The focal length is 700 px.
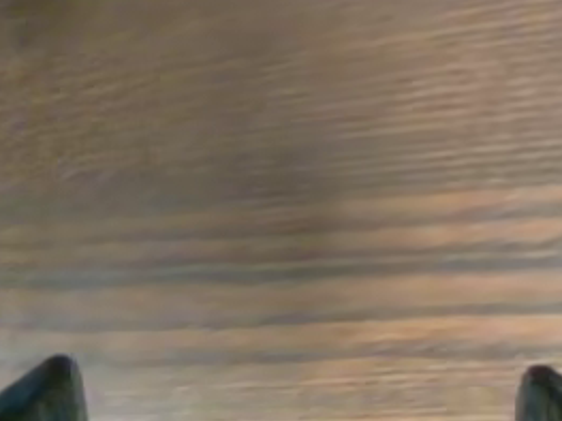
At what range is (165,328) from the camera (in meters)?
0.179

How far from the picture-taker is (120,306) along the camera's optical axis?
0.600 feet

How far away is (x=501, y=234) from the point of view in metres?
0.154

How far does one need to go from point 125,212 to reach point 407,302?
0.075m

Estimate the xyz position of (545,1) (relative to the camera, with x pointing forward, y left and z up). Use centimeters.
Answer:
(14.9, -5.9, 4.7)

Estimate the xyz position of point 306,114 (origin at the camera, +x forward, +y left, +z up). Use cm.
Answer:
(16.6, -0.6, 2.3)

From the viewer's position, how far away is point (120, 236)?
0.182 meters

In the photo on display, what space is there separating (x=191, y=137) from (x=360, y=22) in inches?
2.01

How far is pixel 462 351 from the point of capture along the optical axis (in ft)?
0.515

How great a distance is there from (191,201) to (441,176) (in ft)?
0.204

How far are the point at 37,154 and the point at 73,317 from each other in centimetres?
4.5

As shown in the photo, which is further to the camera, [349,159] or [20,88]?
[20,88]

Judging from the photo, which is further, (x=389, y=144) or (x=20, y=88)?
(x=20, y=88)

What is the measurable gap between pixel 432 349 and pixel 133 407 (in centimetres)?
7.8

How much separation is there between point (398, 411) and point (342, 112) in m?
0.070

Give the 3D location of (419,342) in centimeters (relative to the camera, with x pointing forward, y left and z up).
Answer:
(16.0, -3.2, -3.0)

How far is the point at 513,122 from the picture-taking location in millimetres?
152

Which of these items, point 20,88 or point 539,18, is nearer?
point 539,18

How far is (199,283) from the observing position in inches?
6.92

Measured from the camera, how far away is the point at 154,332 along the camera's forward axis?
0.180 m

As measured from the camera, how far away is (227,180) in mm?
173
